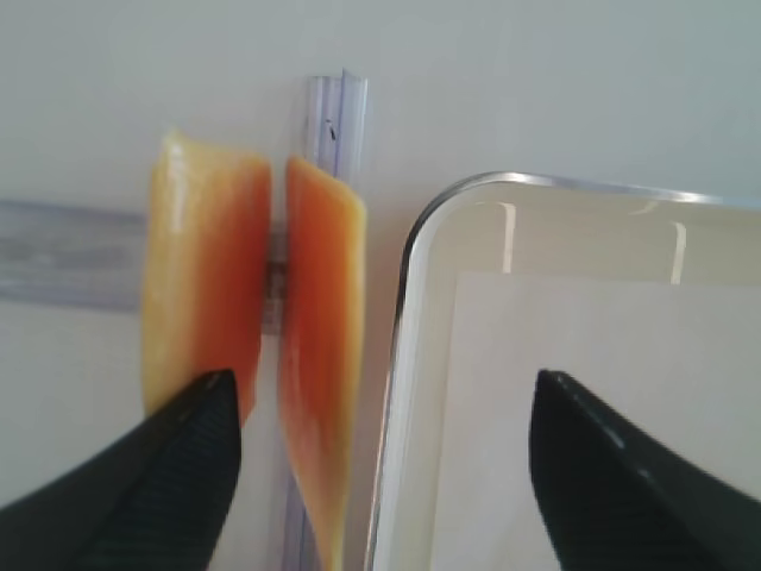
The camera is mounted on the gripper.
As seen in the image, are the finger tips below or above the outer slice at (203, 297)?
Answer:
Below
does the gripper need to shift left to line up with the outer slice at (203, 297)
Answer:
Yes
